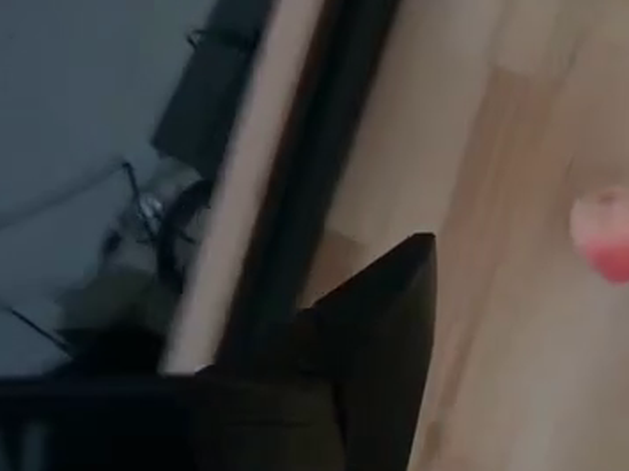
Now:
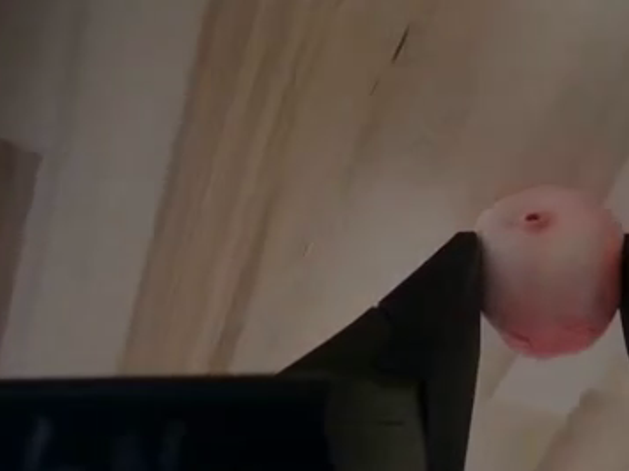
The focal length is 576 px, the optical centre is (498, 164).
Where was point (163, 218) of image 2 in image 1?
hidden
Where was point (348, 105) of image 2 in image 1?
[529, 209]
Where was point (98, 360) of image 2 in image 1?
hidden
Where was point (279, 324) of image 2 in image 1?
[484, 354]
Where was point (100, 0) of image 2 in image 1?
[402, 161]
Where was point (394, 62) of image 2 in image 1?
[555, 183]
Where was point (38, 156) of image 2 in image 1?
[359, 248]
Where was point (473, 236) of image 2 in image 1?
on the gripper
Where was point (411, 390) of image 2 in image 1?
on the gripper
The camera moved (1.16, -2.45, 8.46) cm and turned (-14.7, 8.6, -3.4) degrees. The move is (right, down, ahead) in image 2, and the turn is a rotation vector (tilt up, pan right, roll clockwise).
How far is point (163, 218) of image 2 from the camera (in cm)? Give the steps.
Match in image 1: hidden, so can't triangulate
Estimated depth ≈ 12.2 cm
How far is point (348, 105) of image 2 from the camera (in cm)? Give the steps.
Match in image 1: (529, 209)
Lens distortion: small
Corrected for the turn = (529, 209) rotated by (14.7, -8.6, 3.4) degrees = (443, 59)
Parallax in x = 443 − 348 = 95 px
Pixels from centre = 443 − 498 = -55 px
Depth = (focal length × move right − pixels from centre × move ahead) ÷ parallax = (576 × 1.16 − (-55) × 8.46) ÷ 95 = (668.16 − (-465.3)) ÷ 95 = 1133.46 ÷ 95 = 11.9 cm
